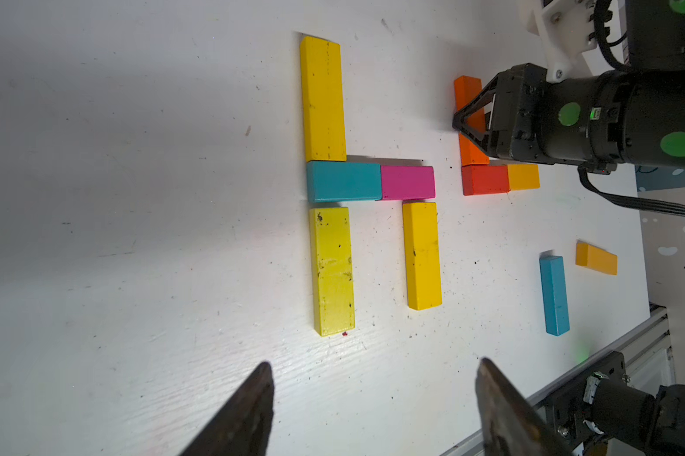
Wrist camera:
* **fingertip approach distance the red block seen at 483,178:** 22.8 cm
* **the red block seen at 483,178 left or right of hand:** right
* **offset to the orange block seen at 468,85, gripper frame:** right: 10.1 cm, then up: 5.6 cm, then forward: 26.8 cm
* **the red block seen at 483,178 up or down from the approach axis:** down
